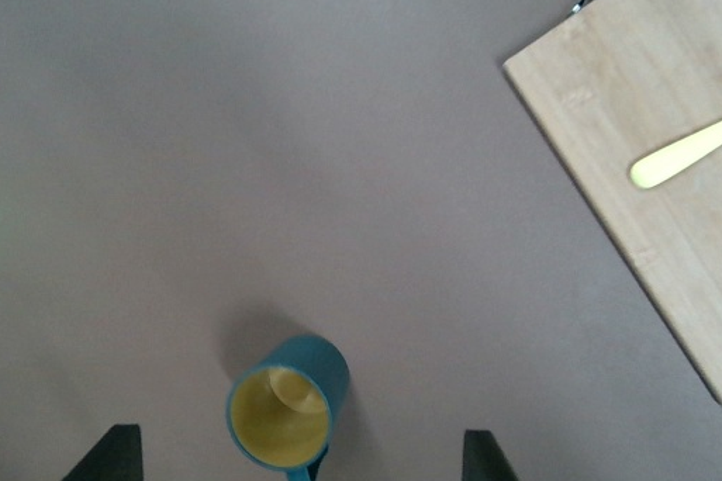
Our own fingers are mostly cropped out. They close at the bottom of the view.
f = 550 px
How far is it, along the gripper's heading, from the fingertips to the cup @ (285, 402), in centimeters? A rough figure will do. Something like 31 cm.
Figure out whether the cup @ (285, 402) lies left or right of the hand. Looks like left.
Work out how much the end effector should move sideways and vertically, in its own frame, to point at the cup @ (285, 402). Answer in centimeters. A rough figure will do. You'd move 4 cm left and 10 cm down.
